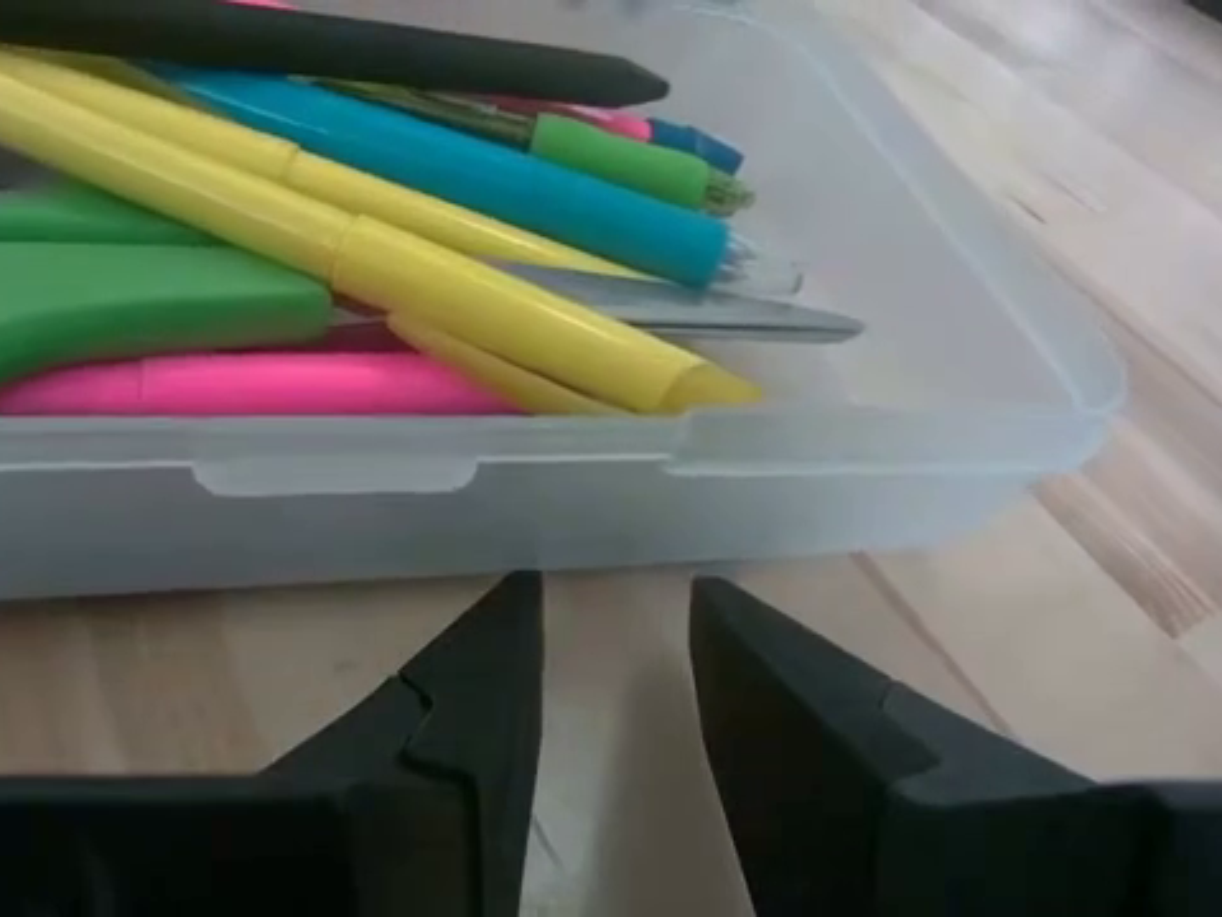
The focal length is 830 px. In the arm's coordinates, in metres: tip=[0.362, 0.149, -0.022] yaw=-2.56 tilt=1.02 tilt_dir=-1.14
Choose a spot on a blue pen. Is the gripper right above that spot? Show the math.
Blue pen: pixel (574, 207)
Where the gripper would land: (616, 612)
Offset right in the picture ≈ -0.013 m
Offset up in the picture ≈ 0.049 m
Picture right, in the arm's axes = (cos(yaw), sin(yaw)) = (cos(-2.56), sin(-2.56)) = (-0.836, -0.549)
Picture up, in the arm's axes = (-sin(yaw), cos(yaw)) = (0.549, -0.836)
Move = offset right × picture right + offset up × picture up = -0.013 × (-0.836, -0.549) + 0.049 × (0.549, -0.836) = (0.038, -0.034) m
Target = tip + move = (0.362, 0.149) + (0.038, -0.034) = (0.400, 0.115) m
Distance to move = √(0.038² + (-0.034)²) = 0.051 m
Lined up (within 0.02 m)? 0.051 ≥ 0.02, so no
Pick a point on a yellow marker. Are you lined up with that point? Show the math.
Yellow marker: pixel (375, 263)
Where the gripper would land: (616, 612)
Offset right in the picture ≈ -0.038 m
Offset up in the picture ≈ 0.030 m
Picture right, in the arm's axes = (cos(yaw), sin(yaw)) = (cos(-2.56), sin(-2.56)) = (-0.836, -0.549)
Picture up, in the arm's axes = (-sin(yaw), cos(yaw)) = (0.549, -0.836)
Move = offset right × picture right + offset up × picture up = -0.038 × (-0.836, -0.549) + 0.030 × (0.549, -0.836) = (0.048, -0.004) m
Target = tip + move = (0.362, 0.149) + (0.048, -0.004) = (0.410, 0.145) m
Distance to move = √(0.048² + (-0.004)²) = 0.048 m
Lined up (within 0.02 m)? 0.048 ≥ 0.02, so no
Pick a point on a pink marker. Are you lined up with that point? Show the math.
Pink marker: pixel (194, 383)
Where the gripper would land: (616, 612)
Offset right in the picture ≈ -0.056 m
Offset up in the picture ≈ 0.014 m
Picture right, in the arm's axes = (cos(yaw), sin(yaw)) = (cos(-2.56), sin(-2.56)) = (-0.836, -0.549)
Picture up, in the arm's axes = (-sin(yaw), cos(yaw)) = (0.549, -0.836)
Move = offset right × picture right + offset up × picture up = -0.056 × (-0.836, -0.549) + 0.014 × (0.549, -0.836) = (0.055, 0.019) m
Target = tip + move = (0.362, 0.149) + (0.055, 0.019) = (0.417, 0.168) m
Distance to move = √(0.055² + 0.019²) = 0.058 m
Lined up (within 0.02 m)? 0.058 ≥ 0.02, so no
